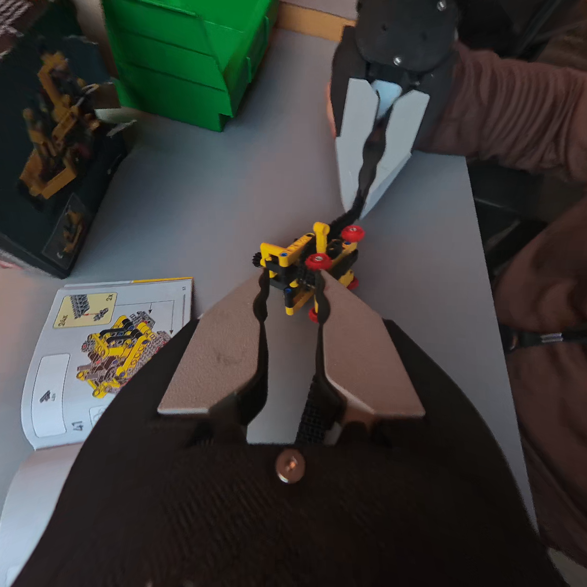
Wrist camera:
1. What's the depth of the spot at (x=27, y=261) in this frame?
That's 16.8 cm.
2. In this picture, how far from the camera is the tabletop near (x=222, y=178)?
That's 25.8 cm.
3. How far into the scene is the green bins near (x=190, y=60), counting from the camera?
Looks like 20.8 cm.
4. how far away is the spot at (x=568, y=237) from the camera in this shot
Roughly 28.7 cm from the viewpoint.
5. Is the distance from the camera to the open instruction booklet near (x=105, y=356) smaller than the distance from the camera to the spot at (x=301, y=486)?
no
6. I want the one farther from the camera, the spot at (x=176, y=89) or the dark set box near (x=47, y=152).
Probably the spot at (x=176, y=89).
